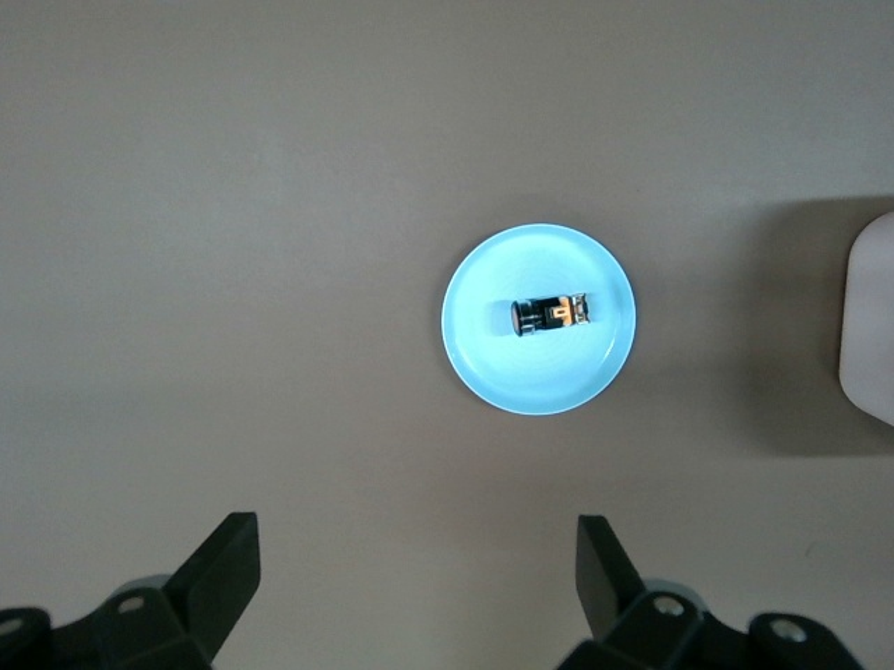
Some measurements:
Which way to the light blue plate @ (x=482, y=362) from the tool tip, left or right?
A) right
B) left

A

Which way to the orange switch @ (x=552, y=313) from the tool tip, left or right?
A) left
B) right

B

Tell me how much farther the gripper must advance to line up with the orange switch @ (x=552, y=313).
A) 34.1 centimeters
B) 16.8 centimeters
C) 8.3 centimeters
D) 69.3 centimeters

A

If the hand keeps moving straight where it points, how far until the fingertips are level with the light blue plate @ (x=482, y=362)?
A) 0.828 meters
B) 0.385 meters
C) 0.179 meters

B

